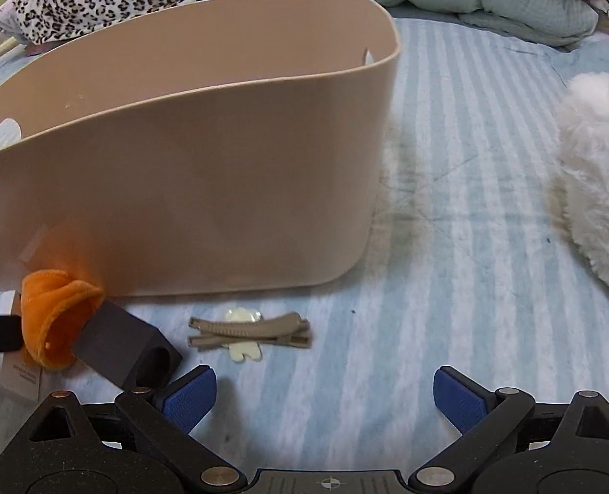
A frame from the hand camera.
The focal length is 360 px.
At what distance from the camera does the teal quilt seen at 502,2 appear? 0.462 meters.
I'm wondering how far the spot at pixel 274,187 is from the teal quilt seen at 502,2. 0.637 meters.
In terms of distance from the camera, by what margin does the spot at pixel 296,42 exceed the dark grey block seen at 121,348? 0.108 meters.
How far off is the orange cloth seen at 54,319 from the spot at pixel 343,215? 0.143 meters.
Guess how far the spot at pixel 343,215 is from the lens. 0.145 meters.
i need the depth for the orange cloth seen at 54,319 0.144 meters.
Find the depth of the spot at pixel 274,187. 0.125 meters.
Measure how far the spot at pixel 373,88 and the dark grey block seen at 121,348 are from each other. 0.140 meters.
